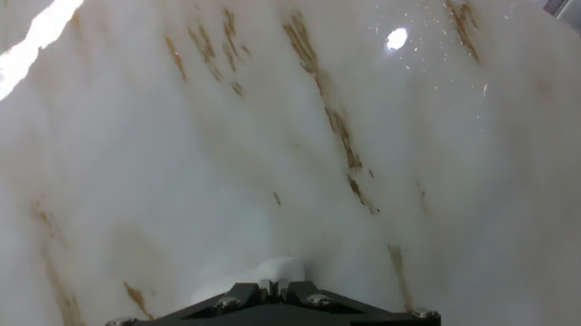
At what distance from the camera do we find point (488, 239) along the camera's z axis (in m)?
0.281

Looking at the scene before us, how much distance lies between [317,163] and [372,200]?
0.039 meters

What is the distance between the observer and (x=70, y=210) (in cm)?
28.1

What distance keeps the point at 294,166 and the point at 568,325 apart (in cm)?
18.4

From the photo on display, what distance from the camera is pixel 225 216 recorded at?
0.925 ft

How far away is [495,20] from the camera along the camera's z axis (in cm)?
28.5

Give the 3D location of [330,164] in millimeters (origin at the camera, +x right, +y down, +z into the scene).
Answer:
(24, 1, 283)

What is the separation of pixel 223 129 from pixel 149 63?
60mm

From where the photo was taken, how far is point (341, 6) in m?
0.286

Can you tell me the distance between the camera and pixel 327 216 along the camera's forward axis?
0.282 meters

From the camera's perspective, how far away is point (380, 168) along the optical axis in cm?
28.2

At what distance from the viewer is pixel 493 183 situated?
0.282m

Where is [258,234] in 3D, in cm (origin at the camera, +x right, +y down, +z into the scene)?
(-1.9, 4.3, 28.2)

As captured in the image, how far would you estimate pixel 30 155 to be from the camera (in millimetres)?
282

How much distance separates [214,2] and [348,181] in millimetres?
135

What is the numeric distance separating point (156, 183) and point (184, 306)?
7.5 centimetres

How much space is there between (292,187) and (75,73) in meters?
0.148

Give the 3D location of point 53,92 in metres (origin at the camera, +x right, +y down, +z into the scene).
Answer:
(-0.143, -0.043, 0.284)
